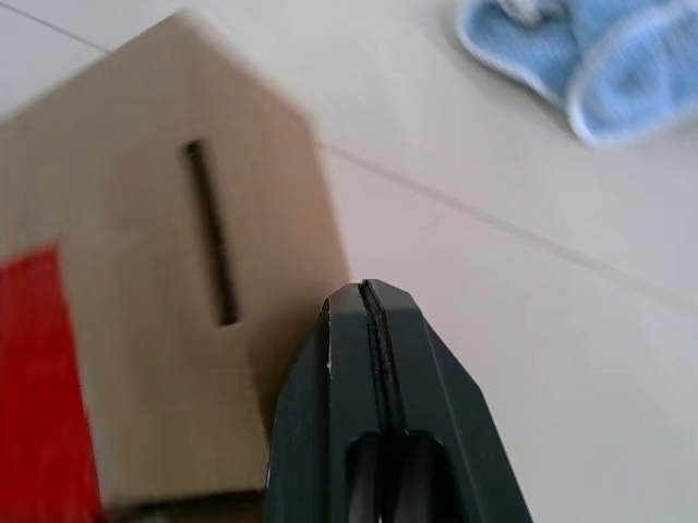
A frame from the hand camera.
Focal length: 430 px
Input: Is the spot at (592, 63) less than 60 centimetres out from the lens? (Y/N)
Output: Y
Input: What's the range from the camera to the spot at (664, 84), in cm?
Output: around 28.0 centimetres
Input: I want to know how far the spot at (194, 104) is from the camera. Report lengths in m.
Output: around 0.085 metres
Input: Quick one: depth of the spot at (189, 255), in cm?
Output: around 8.1 centimetres
